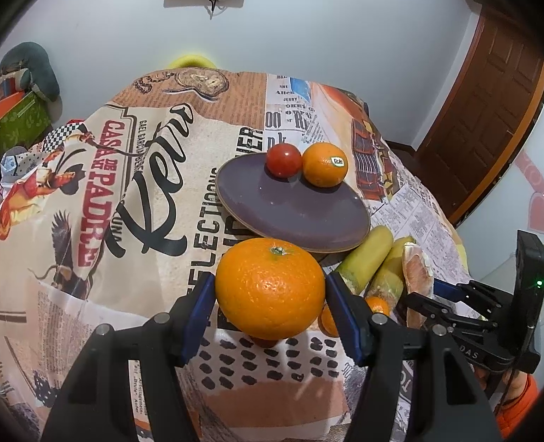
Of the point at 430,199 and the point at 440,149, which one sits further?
the point at 440,149

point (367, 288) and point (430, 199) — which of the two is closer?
point (367, 288)

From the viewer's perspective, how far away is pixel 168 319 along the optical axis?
2.79 inches

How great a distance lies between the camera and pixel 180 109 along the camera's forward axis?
0.30 metres

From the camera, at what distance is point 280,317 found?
95 mm

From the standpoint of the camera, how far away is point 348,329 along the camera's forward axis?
0.248 feet

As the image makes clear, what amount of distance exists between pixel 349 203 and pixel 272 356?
0.717 ft

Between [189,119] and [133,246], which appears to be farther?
[189,119]

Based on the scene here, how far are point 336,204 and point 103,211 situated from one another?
0.29 metres

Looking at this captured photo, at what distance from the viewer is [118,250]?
167mm

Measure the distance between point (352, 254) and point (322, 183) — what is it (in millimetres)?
116

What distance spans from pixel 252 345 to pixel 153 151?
24.7 centimetres

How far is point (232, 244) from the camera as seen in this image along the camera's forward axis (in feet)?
0.71

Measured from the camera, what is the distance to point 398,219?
296mm

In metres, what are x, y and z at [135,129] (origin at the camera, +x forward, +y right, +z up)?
(0.281, -0.223, 0.148)

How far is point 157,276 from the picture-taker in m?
0.17

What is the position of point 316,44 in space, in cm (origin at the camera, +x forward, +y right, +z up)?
(95.6, 26.8, 105.1)
